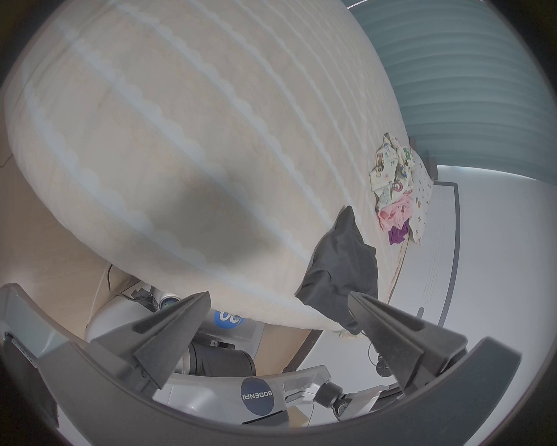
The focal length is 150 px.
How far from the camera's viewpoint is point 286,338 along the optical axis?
0.94 meters

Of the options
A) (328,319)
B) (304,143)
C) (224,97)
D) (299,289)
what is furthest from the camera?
(328,319)

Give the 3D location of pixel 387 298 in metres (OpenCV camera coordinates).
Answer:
(0.774, 0.535, 0.851)

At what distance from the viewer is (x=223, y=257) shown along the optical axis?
0.15 metres

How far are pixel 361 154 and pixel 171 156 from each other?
0.38m

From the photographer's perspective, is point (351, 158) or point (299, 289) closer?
point (299, 289)

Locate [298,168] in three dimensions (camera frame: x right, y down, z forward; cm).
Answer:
(2.9, -7.5, 19.9)

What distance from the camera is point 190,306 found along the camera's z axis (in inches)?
2.69

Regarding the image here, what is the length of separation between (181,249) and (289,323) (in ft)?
0.77

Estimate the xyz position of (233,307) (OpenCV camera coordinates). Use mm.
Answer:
(-56, 107, 172)

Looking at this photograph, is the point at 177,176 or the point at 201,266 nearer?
the point at 177,176

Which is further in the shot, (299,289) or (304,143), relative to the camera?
(299,289)

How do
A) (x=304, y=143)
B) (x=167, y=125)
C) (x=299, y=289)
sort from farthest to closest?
(x=299, y=289), (x=304, y=143), (x=167, y=125)

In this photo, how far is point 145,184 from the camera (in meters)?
0.10

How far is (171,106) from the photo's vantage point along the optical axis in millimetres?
95

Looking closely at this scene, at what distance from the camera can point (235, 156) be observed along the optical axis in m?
0.14

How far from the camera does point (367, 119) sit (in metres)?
0.33

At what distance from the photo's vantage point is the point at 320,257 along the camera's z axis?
0.23 meters

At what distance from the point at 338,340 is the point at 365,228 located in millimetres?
1023

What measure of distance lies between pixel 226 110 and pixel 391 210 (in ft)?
1.59

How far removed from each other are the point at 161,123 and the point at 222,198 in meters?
0.09

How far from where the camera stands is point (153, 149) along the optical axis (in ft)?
0.31

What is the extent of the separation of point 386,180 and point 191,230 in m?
0.48
